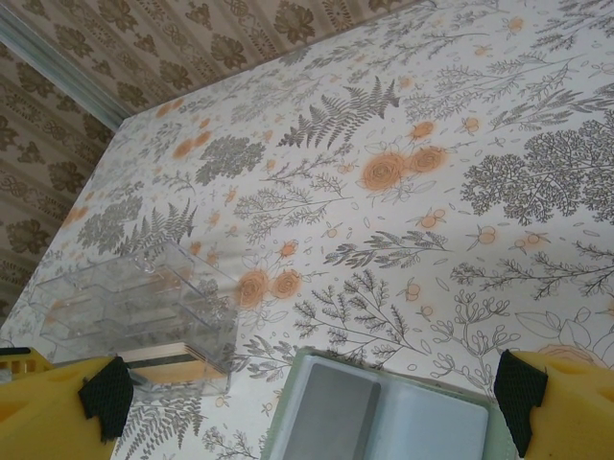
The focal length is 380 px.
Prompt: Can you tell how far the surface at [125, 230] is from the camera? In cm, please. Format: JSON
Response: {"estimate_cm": 55.6}

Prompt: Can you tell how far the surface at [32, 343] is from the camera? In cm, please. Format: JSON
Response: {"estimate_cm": 52.6}

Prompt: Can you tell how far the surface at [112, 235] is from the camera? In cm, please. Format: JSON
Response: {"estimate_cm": 56.8}

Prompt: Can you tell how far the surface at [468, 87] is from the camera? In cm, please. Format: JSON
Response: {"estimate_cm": 36.2}

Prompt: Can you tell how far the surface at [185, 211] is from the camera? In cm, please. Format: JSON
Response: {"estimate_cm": 50.1}

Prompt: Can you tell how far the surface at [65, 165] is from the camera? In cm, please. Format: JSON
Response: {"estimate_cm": 76.5}

